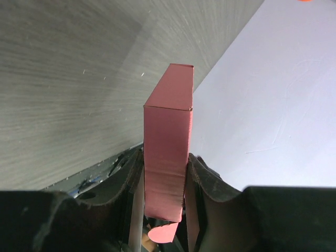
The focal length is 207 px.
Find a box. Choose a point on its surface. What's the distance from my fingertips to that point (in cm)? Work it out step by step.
Where the fingertips would meet: at (163, 152), depth ≈ 14.9 cm
Box: at (168, 142), depth ≈ 10.9 cm
Forward = object depth − fingertip depth = 10.9 − 14.9 = -4.0 cm
Right of the fingertips ≈ 0.3 cm
Down from the fingertips ≈ -1.0 cm
Straight-line distance = √(forward² + right² + down²) = √((-4.0)² + 0.3² + (-1.0)²) = 4.1 cm
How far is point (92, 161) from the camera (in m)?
0.358
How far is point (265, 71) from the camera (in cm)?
73.9
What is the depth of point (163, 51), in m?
0.292
